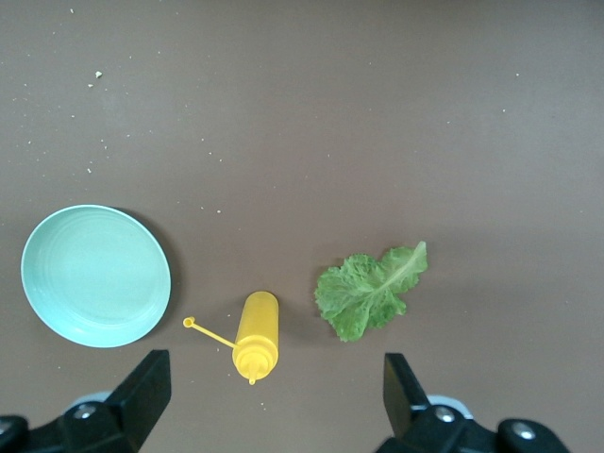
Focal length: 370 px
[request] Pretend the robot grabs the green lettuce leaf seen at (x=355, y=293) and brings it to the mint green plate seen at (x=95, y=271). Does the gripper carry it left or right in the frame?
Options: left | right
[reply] left
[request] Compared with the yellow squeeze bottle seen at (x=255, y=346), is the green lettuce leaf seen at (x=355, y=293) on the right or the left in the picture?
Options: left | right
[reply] right
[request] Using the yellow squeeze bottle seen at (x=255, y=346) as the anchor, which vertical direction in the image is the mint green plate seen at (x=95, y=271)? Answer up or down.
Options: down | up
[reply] up
